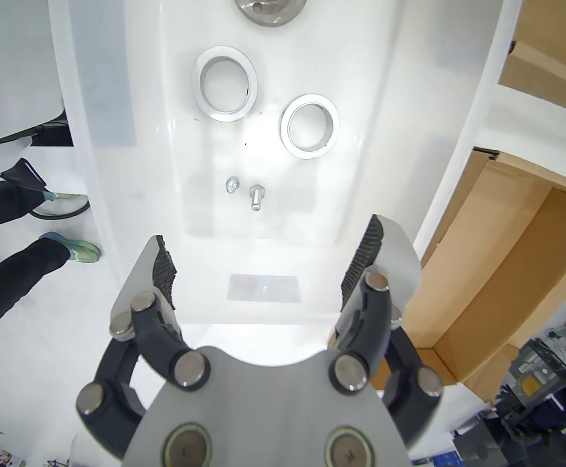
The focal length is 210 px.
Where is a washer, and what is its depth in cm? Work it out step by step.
Pixel: (217, 54)
Endpoints: (191, 83), (258, 83)
Size in the image = 258 − 191 = 67 px
Actual size ≈ 4.8 cm
Distance = focal length × actual size / size in the image = 210 × 4.8 / 67 = 15.0 cm
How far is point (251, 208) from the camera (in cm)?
21.7
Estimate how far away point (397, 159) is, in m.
0.202
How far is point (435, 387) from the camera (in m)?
0.061
